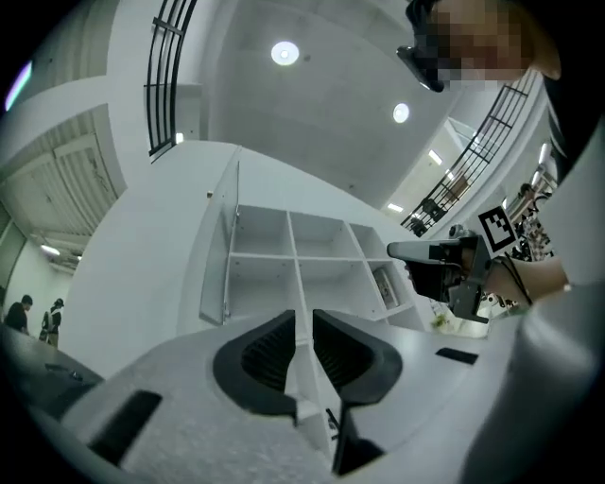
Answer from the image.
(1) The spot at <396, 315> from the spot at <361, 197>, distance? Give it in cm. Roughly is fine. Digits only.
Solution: 583
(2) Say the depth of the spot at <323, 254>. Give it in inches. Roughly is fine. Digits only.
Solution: 40
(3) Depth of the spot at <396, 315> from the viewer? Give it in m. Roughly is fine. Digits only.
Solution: 0.78
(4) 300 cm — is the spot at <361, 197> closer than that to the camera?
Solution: no
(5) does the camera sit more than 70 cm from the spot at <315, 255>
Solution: yes
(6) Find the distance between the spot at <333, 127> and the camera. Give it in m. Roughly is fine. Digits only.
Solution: 3.75
